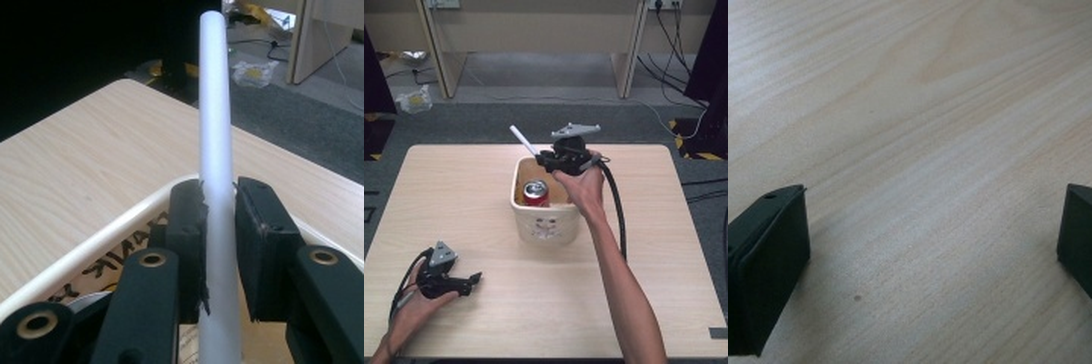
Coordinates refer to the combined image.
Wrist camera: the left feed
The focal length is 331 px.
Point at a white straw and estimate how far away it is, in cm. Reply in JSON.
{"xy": [215, 114], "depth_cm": 11.6}
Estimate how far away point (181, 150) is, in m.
0.412
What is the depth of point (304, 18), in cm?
140.0
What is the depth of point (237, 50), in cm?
189.3
